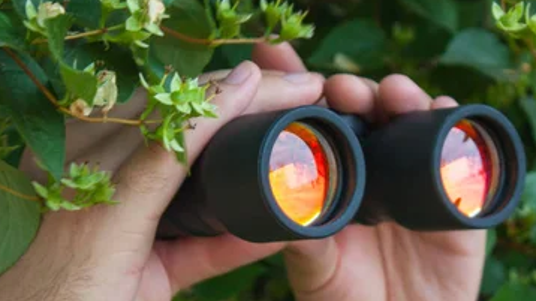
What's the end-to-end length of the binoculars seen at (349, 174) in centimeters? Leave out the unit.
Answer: 15.4
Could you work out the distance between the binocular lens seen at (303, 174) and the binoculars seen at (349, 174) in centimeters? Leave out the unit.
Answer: 2.2
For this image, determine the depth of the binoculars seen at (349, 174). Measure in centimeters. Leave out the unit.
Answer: 61.6
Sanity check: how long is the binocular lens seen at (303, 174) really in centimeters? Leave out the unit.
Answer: 4.7
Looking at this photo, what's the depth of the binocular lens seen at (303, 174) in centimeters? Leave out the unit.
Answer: 62.3
